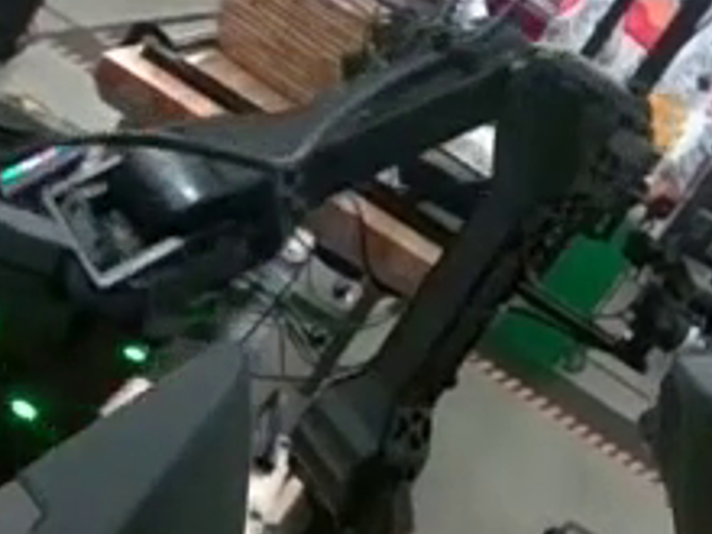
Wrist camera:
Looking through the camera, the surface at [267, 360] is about 279.1 cm away.
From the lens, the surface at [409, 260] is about 172.3 cm away.
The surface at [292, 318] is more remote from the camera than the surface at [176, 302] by 244.6 cm.
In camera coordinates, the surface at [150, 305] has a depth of 46.1 cm.
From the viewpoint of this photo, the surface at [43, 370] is 48.2 cm away.
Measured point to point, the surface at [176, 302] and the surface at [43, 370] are 7.1 cm apart.
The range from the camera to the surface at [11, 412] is 49.6 cm.
